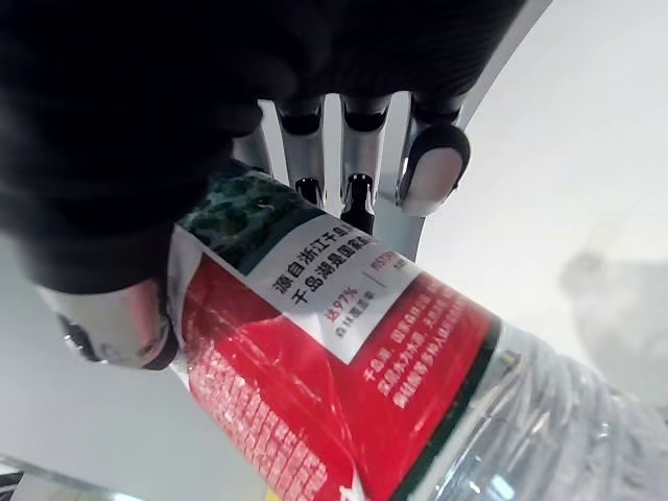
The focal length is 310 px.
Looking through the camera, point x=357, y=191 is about 14.2 centimetres away.
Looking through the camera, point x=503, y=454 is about 5.7 centimetres away.
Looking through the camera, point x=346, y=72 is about 6.3 centimetres away.
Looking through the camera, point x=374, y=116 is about 12.9 centimetres away.
